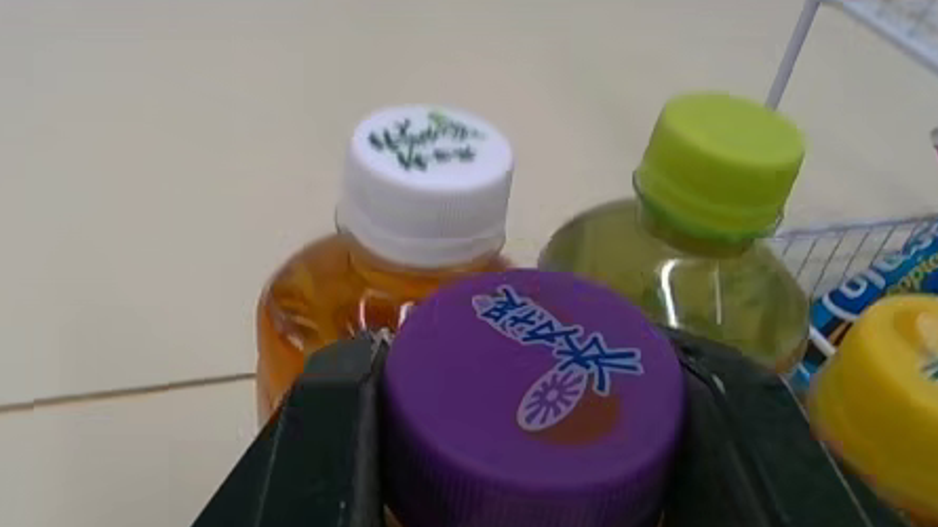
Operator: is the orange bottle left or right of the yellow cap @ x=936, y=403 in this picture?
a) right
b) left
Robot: b
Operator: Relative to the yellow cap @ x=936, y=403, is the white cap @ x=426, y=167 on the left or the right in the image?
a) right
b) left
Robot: b
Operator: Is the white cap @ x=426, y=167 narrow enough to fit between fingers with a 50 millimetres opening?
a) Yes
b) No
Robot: a
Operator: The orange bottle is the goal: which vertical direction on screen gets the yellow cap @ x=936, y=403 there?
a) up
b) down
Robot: a
